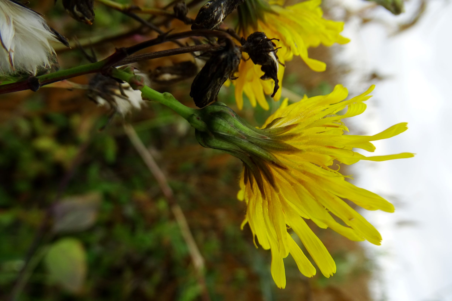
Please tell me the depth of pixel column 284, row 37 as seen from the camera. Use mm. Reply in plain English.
The z-distance from the camera to pixel column 284, row 37 is 66 mm.

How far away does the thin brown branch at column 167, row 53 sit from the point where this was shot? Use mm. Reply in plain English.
The distance from the camera to the thin brown branch at column 167, row 53 comes out to 47 mm.

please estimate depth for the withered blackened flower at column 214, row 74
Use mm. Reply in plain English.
In this image, the depth of the withered blackened flower at column 214, row 74 is roughly 49 mm.

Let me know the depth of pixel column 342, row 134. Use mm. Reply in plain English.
Pixel column 342, row 134 appears at a camera distance of 57 mm.

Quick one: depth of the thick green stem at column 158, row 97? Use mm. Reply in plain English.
The thick green stem at column 158, row 97 lies at roughly 48 mm from the camera.

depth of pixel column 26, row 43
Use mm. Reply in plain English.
From the lens, pixel column 26, row 43 is about 49 mm away.

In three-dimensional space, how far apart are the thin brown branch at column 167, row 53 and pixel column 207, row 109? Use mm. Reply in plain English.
Measured point to point, the thin brown branch at column 167, row 53 and pixel column 207, row 109 are 10 mm apart.

